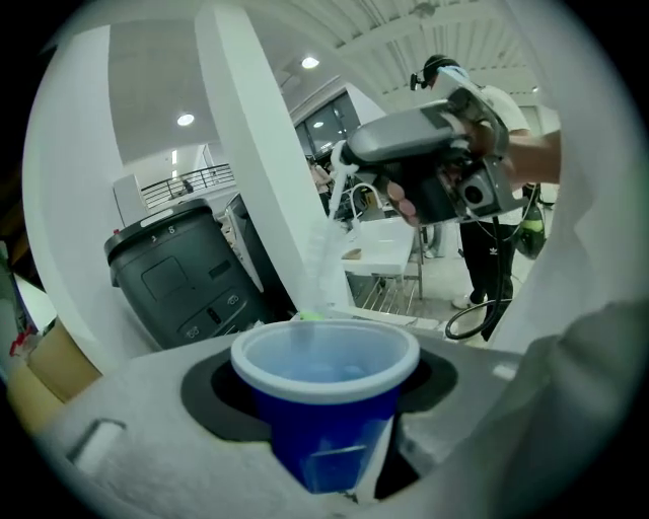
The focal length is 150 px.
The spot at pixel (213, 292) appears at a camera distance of 0.58m.
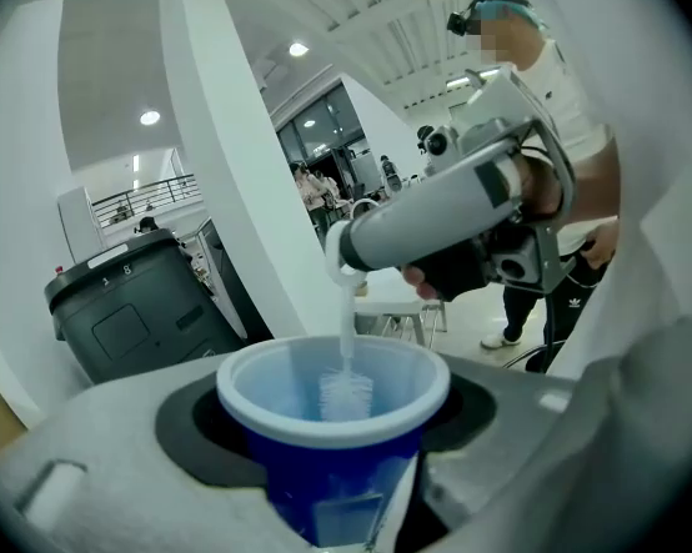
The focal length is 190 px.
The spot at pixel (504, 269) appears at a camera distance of 0.11m.
